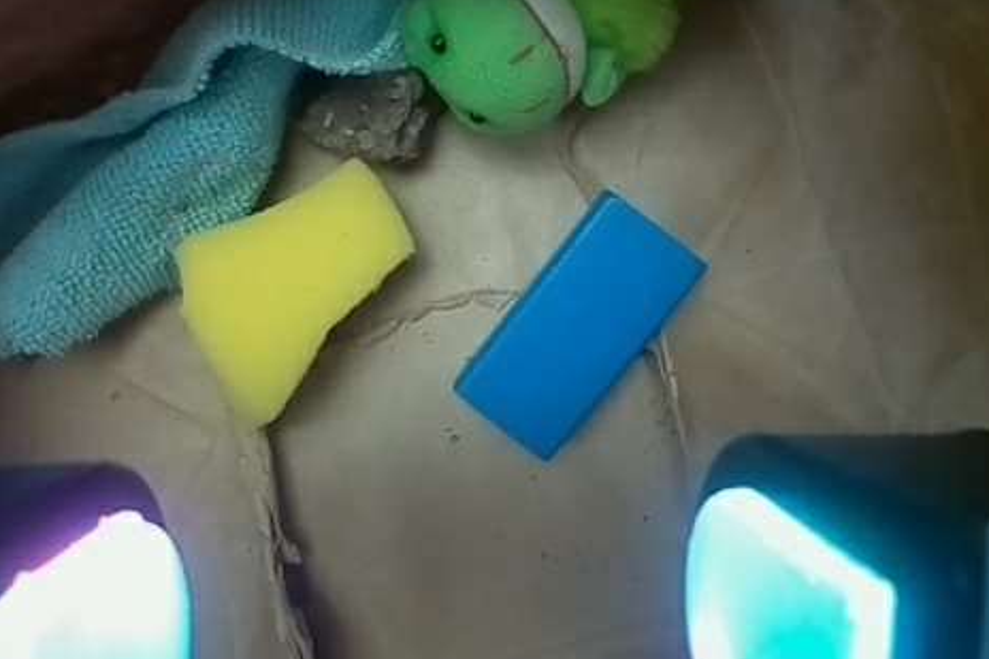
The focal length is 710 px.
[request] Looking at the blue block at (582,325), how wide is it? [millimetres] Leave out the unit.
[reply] 30
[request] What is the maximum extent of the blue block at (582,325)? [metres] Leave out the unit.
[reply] 0.062
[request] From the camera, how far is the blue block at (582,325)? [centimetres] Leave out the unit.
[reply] 17.0
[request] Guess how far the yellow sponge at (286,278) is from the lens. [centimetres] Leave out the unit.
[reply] 16.0
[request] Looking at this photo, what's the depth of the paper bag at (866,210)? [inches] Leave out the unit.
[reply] 7.2
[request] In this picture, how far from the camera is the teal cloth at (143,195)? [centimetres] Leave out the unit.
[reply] 16.1
